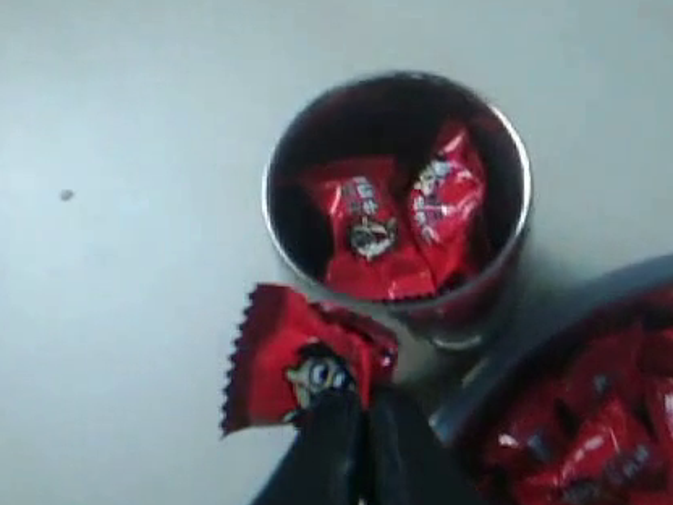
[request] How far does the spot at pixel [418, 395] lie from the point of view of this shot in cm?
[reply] Seen from the camera, the spot at pixel [418, 395] lies at a depth of 25.1 cm.
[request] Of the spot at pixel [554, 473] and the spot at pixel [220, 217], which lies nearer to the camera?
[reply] Looking at the spot at pixel [554, 473] and the spot at pixel [220, 217], the camera sits closer to the spot at pixel [554, 473].
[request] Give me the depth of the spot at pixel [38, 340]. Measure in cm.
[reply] Looking through the camera, the spot at pixel [38, 340] is about 27.5 cm away.
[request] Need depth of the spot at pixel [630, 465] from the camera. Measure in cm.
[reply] From the lens, the spot at pixel [630, 465] is about 20.9 cm away.
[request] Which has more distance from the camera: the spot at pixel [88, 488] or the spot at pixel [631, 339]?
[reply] Between the spot at pixel [88, 488] and the spot at pixel [631, 339], the one that lies farther from the camera is the spot at pixel [88, 488].
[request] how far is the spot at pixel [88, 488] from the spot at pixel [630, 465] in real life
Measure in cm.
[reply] The distance of the spot at pixel [630, 465] from the spot at pixel [88, 488] is about 16.1 cm.
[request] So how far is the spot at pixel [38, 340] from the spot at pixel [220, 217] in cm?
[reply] The distance of the spot at pixel [38, 340] from the spot at pixel [220, 217] is about 7.3 cm.
